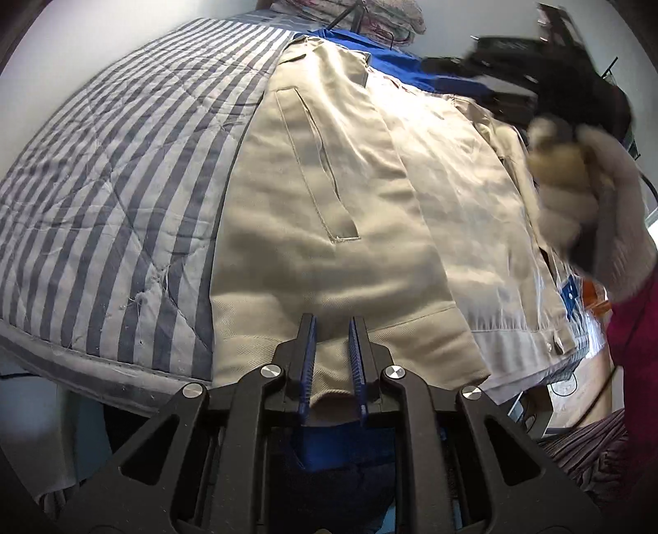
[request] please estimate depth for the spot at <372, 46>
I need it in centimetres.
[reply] 47.8 cm.
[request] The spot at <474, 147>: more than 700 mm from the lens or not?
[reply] Nope.
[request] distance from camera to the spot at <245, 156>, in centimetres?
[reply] 15.9 cm.
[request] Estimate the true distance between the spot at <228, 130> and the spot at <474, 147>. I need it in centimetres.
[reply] 39.8 cm.
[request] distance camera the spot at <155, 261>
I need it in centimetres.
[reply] 11.9 cm.
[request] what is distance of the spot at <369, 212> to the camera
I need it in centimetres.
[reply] 17.2 cm.
